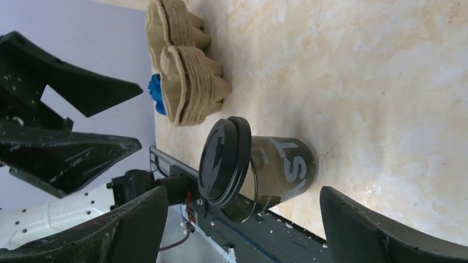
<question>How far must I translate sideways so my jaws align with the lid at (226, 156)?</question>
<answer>left: 1.7cm</answer>
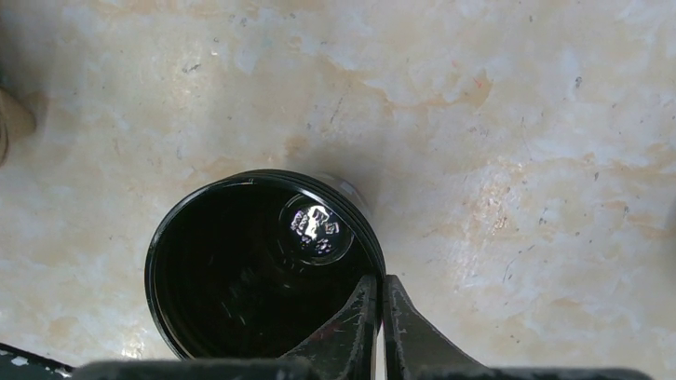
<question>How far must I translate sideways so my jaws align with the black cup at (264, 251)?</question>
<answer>left: 6.4cm</answer>
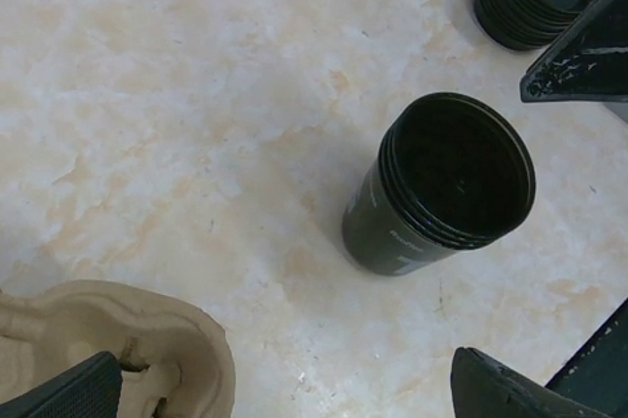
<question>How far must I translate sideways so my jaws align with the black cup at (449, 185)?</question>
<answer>right: 10.0cm</answer>
